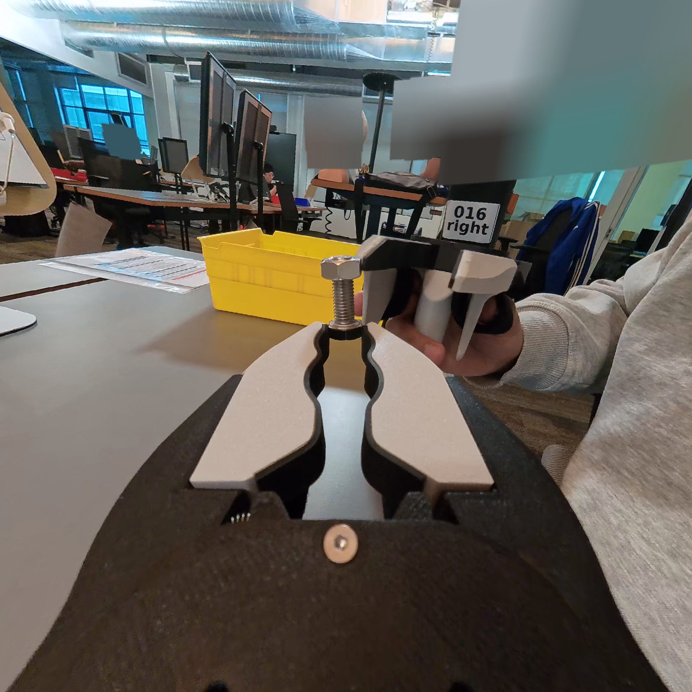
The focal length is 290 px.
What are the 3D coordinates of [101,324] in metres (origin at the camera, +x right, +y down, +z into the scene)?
(-0.302, -0.026, 0.358)

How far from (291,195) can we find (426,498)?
4.091m

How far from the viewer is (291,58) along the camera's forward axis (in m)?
4.460

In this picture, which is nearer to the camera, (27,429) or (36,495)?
(36,495)

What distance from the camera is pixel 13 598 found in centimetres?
12.8

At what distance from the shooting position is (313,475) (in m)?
0.077

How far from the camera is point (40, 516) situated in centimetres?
15.9

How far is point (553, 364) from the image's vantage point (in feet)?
0.936

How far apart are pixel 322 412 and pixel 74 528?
0.170 metres

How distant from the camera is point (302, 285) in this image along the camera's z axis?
0.393 metres

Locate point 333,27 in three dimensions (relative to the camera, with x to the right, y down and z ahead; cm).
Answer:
(-16.7, -414.8, 378.6)

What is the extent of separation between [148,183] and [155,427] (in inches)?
170.46

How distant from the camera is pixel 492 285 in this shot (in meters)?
0.129

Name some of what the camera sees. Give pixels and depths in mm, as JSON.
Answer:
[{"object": "upright bolt", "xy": [341, 292], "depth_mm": 126}, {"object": "yellow bin", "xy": [277, 277], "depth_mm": 392}, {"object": "table", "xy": [93, 374], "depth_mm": 270}]

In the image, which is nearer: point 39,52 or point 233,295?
point 233,295

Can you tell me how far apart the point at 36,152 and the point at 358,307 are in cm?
40.4

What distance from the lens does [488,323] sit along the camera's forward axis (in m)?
0.195
